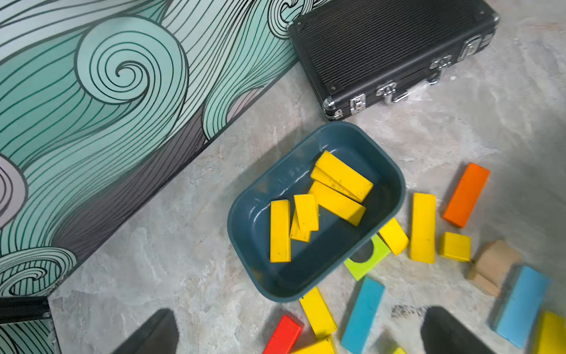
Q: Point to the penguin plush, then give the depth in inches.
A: I can't answer that: there isn't a penguin plush in the photo.
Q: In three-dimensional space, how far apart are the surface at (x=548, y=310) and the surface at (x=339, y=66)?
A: Looks like 16.3 inches.
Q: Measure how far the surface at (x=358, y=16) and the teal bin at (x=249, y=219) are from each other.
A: roughly 15.1 inches
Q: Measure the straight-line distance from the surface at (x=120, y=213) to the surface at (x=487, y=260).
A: ~24.2 inches
